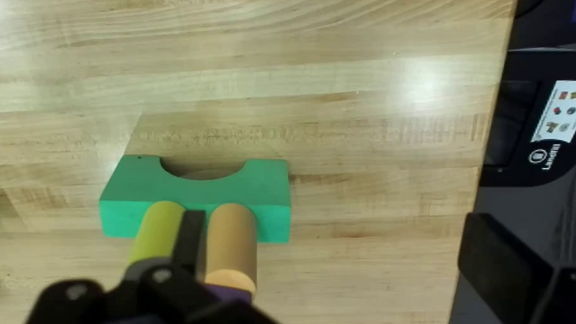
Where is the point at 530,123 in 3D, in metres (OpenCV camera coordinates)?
(0.465, -0.073, 0.948)

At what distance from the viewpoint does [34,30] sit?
36.0 cm

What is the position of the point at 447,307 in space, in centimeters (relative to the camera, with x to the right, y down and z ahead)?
(17.4, 16.0, 52.5)

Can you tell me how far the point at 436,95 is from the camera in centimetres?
40.5

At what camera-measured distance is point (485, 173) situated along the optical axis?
100.9 cm

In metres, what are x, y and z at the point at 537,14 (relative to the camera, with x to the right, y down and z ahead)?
(0.427, -0.252, 0.855)

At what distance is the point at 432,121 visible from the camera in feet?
1.364

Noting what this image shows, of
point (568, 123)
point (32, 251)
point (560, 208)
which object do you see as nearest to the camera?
point (32, 251)

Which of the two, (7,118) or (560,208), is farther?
(560,208)

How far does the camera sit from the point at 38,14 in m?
0.354

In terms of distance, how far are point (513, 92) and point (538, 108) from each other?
6.2 centimetres

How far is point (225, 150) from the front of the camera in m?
0.419

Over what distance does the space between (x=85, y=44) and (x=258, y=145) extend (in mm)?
166

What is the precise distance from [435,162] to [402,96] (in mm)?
74

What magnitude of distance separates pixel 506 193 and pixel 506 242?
1.592 m

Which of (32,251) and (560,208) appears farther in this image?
(560,208)

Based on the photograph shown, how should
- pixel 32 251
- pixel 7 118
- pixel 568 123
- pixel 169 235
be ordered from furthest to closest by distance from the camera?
1. pixel 568 123
2. pixel 32 251
3. pixel 7 118
4. pixel 169 235

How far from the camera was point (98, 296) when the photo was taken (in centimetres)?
10.0

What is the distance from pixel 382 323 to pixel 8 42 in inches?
18.37

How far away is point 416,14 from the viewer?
1.219 feet

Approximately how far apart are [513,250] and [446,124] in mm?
297

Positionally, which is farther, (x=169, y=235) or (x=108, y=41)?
(x=108, y=41)

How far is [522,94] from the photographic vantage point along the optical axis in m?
0.914
